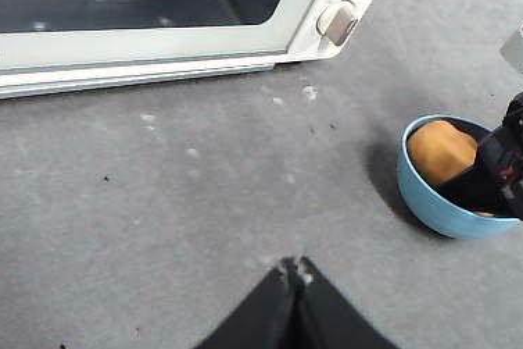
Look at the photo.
Give your best guess for how wide the tan potato at (440, 149) is. Answer: Approximately 5.0 centimetres.
